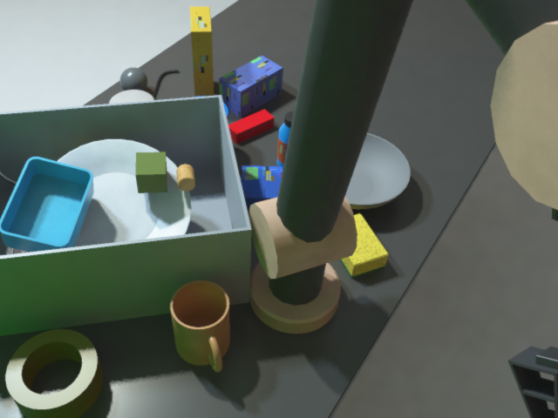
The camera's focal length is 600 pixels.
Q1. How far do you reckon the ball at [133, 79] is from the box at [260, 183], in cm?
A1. 37.6 cm

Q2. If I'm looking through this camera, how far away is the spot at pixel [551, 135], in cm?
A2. 33.7 cm

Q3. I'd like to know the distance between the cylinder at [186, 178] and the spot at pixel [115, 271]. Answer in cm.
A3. 18.9 cm

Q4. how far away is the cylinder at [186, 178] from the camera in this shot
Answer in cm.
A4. 91.3 cm

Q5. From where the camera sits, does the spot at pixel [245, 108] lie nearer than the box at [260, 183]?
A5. no

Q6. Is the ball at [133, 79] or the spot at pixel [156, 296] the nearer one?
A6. the spot at pixel [156, 296]

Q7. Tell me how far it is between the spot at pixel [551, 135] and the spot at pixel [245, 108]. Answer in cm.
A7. 92.4 cm

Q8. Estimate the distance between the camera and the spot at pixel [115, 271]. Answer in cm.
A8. 80.1 cm

